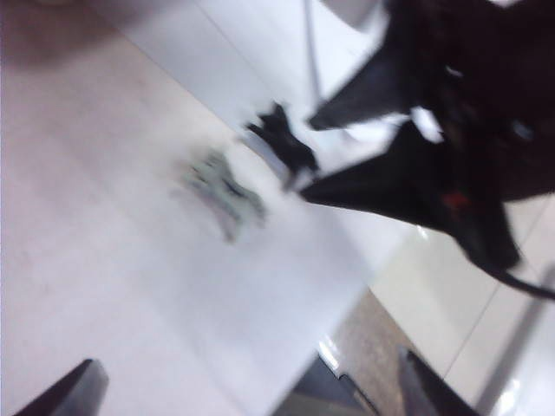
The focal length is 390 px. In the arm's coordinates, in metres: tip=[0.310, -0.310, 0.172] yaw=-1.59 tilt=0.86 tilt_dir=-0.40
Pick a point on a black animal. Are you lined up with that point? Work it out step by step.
Black animal: at (296, 155)
Going straight down, the gripper lands at: (166, 338)
Offset right in the picture ≈ 0.075 m
Offset up in the picture ≈ 0.121 m
Picture right, in the arm's axes = (cos(yaw), sin(yaw)) = (cos(-1.59), sin(-1.59)) = (-0.019, -1.000)
Picture up, in the arm's axes = (-sin(yaw), cos(yaw)) = (1.000, -0.019)
Move = offset right × picture right + offset up × picture up = 0.075 × (-0.019, -1.000) + 0.121 × (1.000, -0.019) = (0.120, -0.077) m
Target = tip + move = (0.310, -0.310) + (0.120, -0.077) = (0.430, -0.387) m
Length of the move = √(0.120² + (-0.077)²) = 0.143 m
Lined up (within 0.02 m)? 0.143 ≥ 0.02, so no
